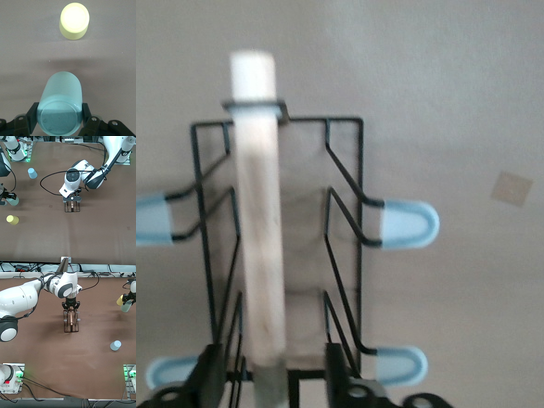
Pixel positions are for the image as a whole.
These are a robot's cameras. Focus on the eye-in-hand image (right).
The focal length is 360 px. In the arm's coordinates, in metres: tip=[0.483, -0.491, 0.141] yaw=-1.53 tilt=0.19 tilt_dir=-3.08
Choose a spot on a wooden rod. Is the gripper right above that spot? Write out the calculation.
Wooden rod: at (260, 233)
Where the gripper would land: (275, 361)
Gap right in the image ≈ -0.005 m
Gap up in the image ≈ 0.061 m
Image right, in the arm's axes = (cos(yaw), sin(yaw)) = (cos(-1.53), sin(-1.53)) = (0.041, -0.999)
Image up, in the arm's axes = (-sin(yaw), cos(yaw)) = (0.999, 0.041)
Move = gap right · image right + gap up · image up = -0.005 · (0.041, -0.999) + 0.061 · (0.999, 0.041) = (0.061, 0.007) m
New position = tip + move = (0.483, -0.491) + (0.061, 0.007) = (0.544, -0.484) m
Distance to move = √(0.061² + 0.007²) = 0.061 m
Lined up (within 0.02 m)? 0.061 ≥ 0.02, so no
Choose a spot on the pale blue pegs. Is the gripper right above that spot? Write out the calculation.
Pale blue pegs: at (408, 225)
Where the gripper would land: (275, 361)
Gap right in the image ≈ 0.061 m
Gap up in the image ≈ 0.061 m
Image right, in the arm's axes = (cos(yaw), sin(yaw)) = (cos(-1.53), sin(-1.53)) = (0.041, -0.999)
Image up, in the arm's axes = (-sin(yaw), cos(yaw)) = (0.999, 0.041)
Move = gap right · image right + gap up · image up = 0.061 · (0.041, -0.999) + 0.061 · (0.999, 0.041) = (0.063, -0.058) m
New position = tip + move = (0.483, -0.491) + (0.063, -0.058) = (0.546, -0.549) m
Distance to move = √(0.063² + (-0.058)²) = 0.086 m
Lined up (within 0.02 m)? 0.086 ≥ 0.02, so no
